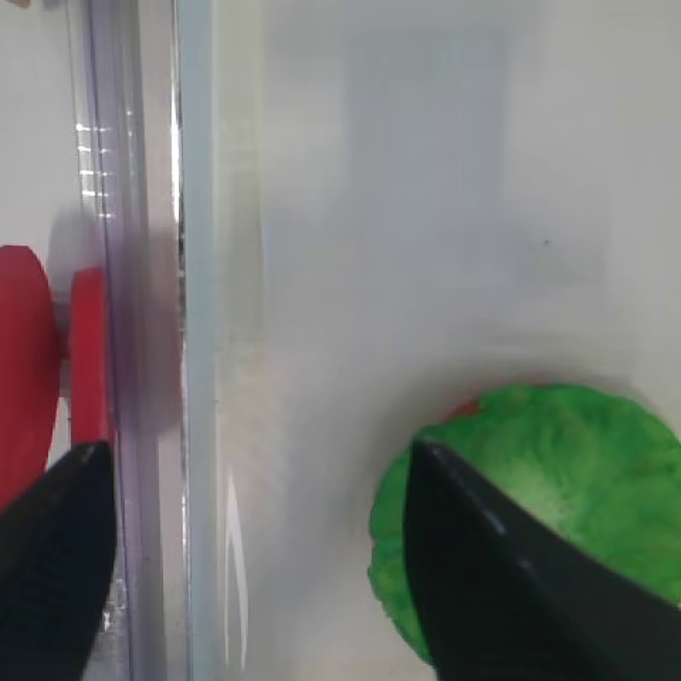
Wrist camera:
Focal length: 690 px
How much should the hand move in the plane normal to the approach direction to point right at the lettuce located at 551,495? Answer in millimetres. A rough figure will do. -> 103 millimeters to the right; 79 millimeters down
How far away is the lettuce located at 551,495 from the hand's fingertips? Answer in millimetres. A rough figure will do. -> 163 millimeters
